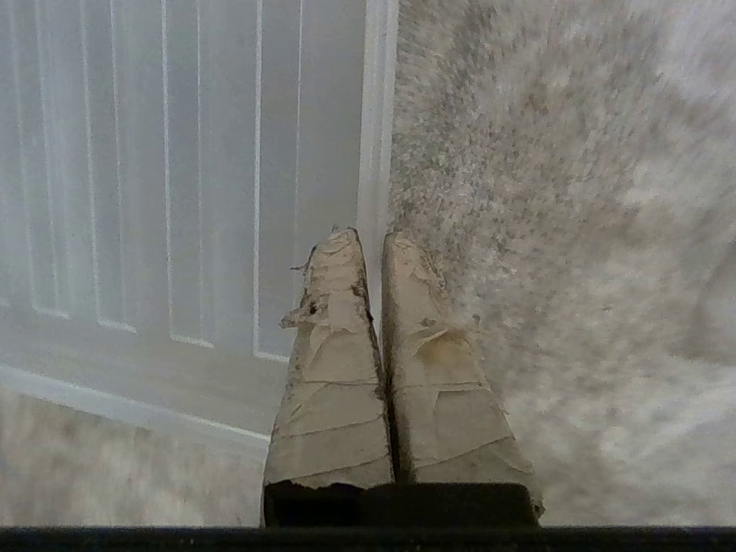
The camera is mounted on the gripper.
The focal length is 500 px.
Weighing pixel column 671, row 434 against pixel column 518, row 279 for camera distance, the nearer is pixel column 518, row 279.
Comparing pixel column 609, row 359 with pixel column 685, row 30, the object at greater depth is pixel column 609, row 359.
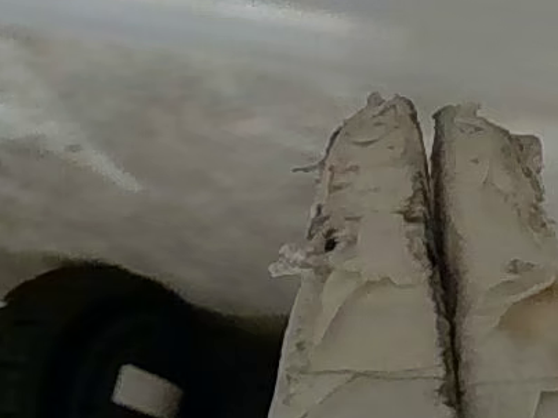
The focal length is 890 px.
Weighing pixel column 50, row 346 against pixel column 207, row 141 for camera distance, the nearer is pixel column 207, row 141.
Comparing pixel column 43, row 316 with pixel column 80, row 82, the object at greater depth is pixel column 43, row 316.
